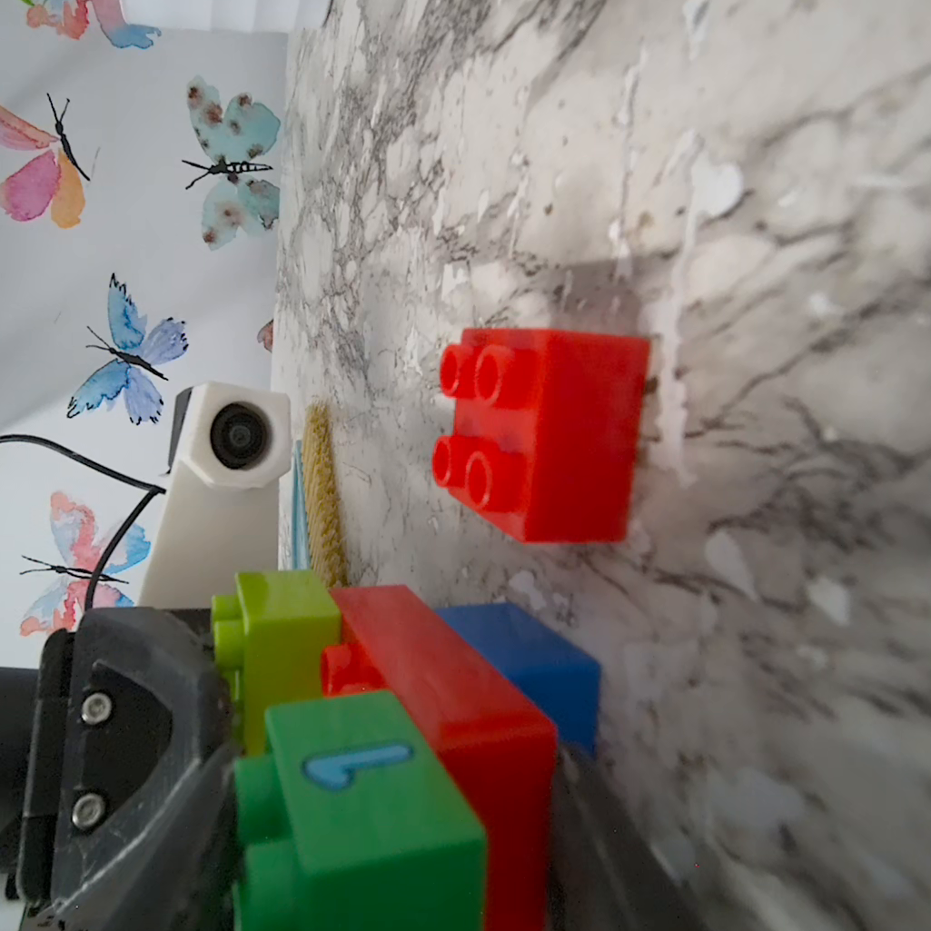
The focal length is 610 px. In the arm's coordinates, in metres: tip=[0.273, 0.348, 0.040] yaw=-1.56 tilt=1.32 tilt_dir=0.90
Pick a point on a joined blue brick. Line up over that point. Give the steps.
Joined blue brick: at (544, 665)
Going straight down, the gripper lands at: (592, 762)
Gap right in the picture: about 0.001 m
Gap up in the picture: about 0.016 m
Picture right, in the arm's axes = (cos(yaw), sin(yaw)) = (cos(-1.56), sin(-1.56)) = (0.011, -1.000)
Picture up, in the arm's axes = (-sin(yaw), cos(yaw)) = (1.000, 0.011)
Move = gap right * picture right + gap up * picture up = 0.001 * (0.011, -1.000) + 0.016 * (1.000, 0.011) = (0.016, -0.001) m
New position = tip + move = (0.273, 0.348) + (0.016, -0.001) = (0.289, 0.347) m
Distance to move = sqrt(0.016^2 + (-0.001)^2) = 0.016 m
Lined up already (within 0.02 m)? 0.016 < 0.02, so yes
